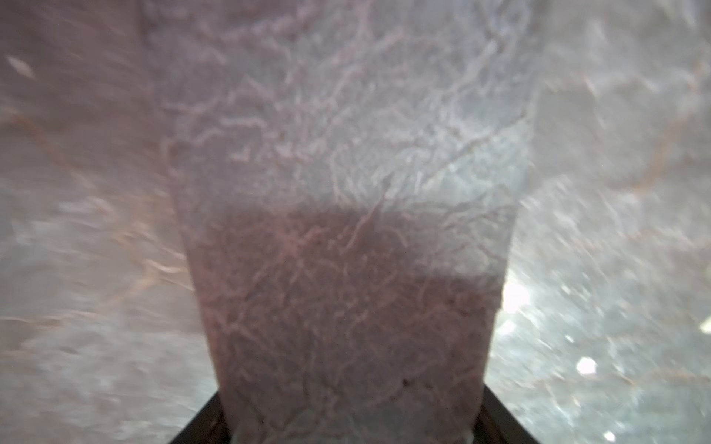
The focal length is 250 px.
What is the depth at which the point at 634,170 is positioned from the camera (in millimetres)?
84

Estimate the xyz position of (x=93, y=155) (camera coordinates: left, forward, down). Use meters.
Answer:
(0.093, 0.089, -0.022)

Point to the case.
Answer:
[346,230]

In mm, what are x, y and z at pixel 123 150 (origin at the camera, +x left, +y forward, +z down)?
(81, 88, -23)

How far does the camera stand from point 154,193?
92mm

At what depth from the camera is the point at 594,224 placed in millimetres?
89

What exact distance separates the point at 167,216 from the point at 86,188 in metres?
0.03

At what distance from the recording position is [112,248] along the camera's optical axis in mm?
99

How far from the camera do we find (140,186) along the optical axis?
92mm

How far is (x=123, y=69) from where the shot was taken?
0.264ft

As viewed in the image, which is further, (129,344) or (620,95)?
(129,344)

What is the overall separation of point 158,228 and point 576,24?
153 millimetres

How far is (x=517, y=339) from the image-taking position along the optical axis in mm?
104

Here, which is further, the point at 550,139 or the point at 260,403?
the point at 550,139

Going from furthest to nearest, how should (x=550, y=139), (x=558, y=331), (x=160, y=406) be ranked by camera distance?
(x=160, y=406)
(x=558, y=331)
(x=550, y=139)

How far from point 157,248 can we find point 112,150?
3.6 cm

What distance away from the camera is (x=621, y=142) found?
0.08 meters

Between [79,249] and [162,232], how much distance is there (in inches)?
1.46
